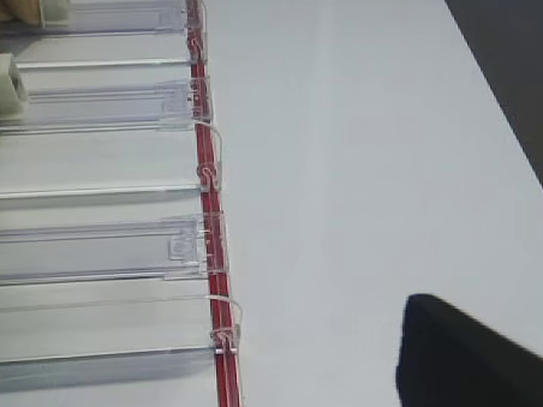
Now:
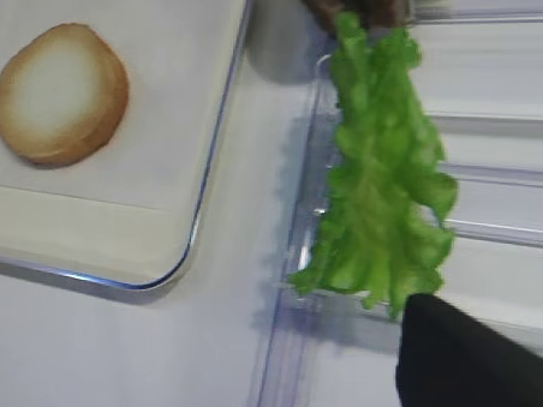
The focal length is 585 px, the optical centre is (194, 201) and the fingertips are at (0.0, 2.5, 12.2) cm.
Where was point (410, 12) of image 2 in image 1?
out of view
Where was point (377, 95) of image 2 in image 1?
out of view
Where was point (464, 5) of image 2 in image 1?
[36, 119]
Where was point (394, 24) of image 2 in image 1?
out of view
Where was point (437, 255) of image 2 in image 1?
out of view
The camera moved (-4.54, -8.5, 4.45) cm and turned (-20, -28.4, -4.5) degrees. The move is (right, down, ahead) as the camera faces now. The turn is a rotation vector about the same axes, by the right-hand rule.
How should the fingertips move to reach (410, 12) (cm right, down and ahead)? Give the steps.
In image 1: out of view, so can't triangulate
Estimated depth ≈ 30.0 cm
Right of the camera = (x - centre x) × depth / focal length = (410 - 194) × 30.0 / 585 = 11.1 cm
Down from the camera = (y - centre y) × depth / focal length = (12 - 201) × 30.0 / 585 = -9.7 cm
From the fingertips = (right, down, depth) - fingertips = (11.1, -9.7, 30.0) - (0.0, 2.5, 12.2) = (11.1, -12.2, 17.8) cm
If I closed now, would that point be between the fingertips? no
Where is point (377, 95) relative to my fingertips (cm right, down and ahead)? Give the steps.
In image 1: out of view, so can't triangulate
Estimated depth ≈ 21.5 cm
Right of the camera = (x - centre x) × depth / focal length = (377 - 194) × 21.5 / 585 = 6.7 cm
Down from the camera = (y - centre y) × depth / focal length = (95 - 201) × 21.5 / 585 = -3.9 cm
From the fingertips = (right, down, depth) - fingertips = (6.7, -3.9, 21.5) - (0.0, 2.5, 12.2) = (6.7, -6.4, 9.3) cm
If I closed now, would that point be between the fingertips? no
